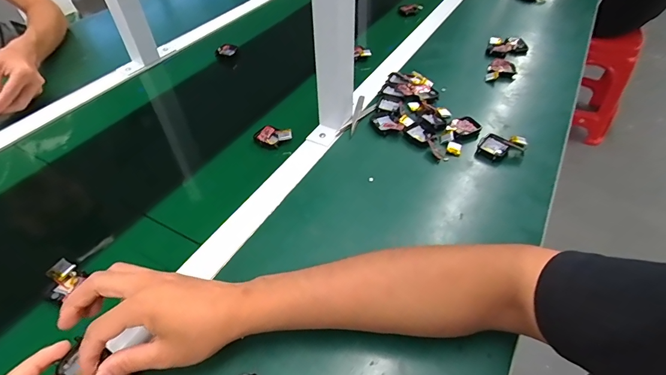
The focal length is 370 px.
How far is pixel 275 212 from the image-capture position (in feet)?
1.51

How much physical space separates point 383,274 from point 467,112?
350 millimetres

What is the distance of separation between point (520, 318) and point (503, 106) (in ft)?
1.27

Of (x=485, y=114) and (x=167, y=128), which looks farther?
(x=167, y=128)

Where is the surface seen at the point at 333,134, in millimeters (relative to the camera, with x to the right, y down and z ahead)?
(0, -80, 561)

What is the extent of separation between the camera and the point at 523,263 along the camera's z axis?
1.025 ft

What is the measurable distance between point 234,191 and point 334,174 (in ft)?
1.61

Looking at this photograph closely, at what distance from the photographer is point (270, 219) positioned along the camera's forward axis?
45.5cm

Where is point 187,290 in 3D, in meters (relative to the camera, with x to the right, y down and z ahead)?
(-0.121, 0.086, 0.309)

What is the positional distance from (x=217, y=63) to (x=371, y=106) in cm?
35.2

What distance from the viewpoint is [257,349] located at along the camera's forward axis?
340 mm

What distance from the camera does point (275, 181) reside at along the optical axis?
0.51 meters

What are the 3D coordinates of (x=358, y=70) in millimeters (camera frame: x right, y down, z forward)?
(51, -237, 750)

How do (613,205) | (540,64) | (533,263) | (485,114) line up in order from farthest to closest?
(613,205)
(540,64)
(485,114)
(533,263)

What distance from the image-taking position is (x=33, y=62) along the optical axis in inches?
25.14

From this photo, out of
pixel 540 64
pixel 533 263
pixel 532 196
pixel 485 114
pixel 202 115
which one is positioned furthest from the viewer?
pixel 202 115

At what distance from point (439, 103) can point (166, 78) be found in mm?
549

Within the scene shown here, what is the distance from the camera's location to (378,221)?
45.8cm

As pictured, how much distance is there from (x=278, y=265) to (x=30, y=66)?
55.2 cm

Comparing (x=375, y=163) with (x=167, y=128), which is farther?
(x=167, y=128)

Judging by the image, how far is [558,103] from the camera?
60.4cm

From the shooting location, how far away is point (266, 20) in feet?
2.23

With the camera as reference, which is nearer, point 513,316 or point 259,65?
point 513,316
